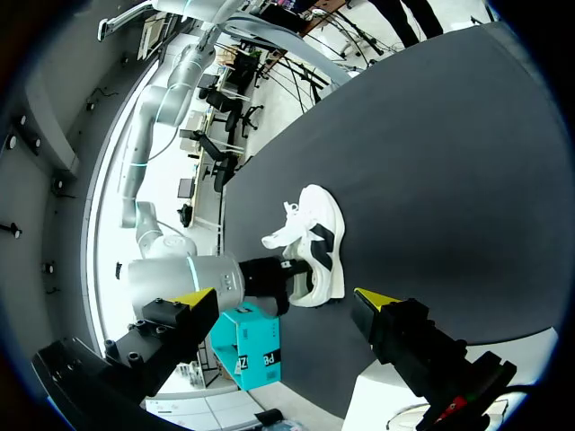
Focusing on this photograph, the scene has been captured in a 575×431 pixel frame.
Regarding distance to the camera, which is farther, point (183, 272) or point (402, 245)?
point (402, 245)

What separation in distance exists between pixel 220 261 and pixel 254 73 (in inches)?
191.10

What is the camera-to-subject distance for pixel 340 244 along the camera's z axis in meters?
0.428

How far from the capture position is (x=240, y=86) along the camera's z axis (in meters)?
3.950

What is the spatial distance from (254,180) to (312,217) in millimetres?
492

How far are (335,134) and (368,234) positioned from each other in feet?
0.938

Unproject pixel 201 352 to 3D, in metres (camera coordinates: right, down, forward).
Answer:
(-1.603, 2.522, 2.707)

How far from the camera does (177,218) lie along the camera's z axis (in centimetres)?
288.8

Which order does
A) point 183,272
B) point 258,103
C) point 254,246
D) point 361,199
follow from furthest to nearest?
point 258,103
point 254,246
point 361,199
point 183,272

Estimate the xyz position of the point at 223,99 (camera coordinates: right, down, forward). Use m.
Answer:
(-1.026, -1.984, 2.533)

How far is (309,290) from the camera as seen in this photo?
42.6 centimetres

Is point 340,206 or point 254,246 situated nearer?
point 340,206

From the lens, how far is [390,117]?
333mm

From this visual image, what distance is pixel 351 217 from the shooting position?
1.349 feet

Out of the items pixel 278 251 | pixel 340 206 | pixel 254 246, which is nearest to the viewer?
pixel 340 206

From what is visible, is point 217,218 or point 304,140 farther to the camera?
point 217,218

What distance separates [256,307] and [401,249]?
1.937 ft

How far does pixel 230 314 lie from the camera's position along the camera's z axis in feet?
1.893

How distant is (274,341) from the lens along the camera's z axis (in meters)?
0.552

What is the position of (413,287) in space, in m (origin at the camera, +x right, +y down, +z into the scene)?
(0.232, 0.123, 0.272)

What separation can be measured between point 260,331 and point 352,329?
310mm

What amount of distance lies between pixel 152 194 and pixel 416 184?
3508mm

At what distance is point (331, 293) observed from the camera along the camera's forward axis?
0.392m
